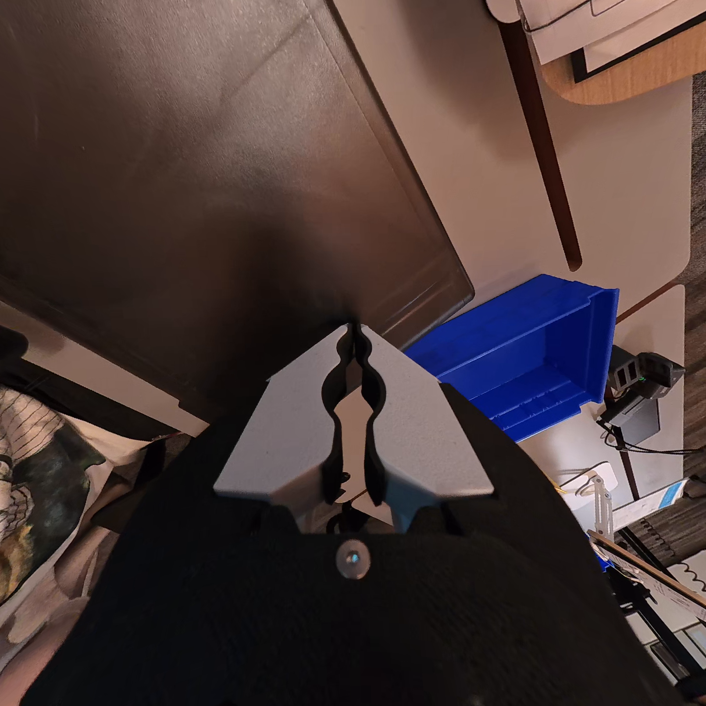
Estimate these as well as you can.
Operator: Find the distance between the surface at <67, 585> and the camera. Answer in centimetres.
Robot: From the viewpoint of this photo, the surface at <67, 585> is 47.2 cm away.
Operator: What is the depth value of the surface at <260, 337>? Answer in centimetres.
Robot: In camera coordinates, the surface at <260, 337> has a depth of 14.7 cm.
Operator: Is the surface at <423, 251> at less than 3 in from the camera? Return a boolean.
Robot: false
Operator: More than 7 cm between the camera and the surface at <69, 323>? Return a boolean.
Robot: true
